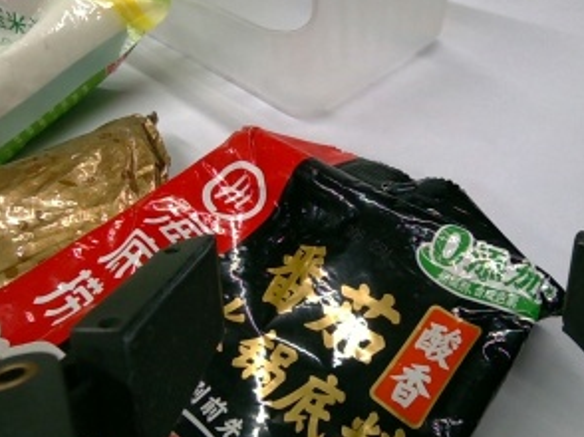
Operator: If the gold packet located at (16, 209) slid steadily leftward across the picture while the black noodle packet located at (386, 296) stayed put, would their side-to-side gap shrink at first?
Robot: No.
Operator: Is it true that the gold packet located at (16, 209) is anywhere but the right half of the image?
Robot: Yes.
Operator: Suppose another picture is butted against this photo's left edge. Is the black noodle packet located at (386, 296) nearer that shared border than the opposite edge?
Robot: No.
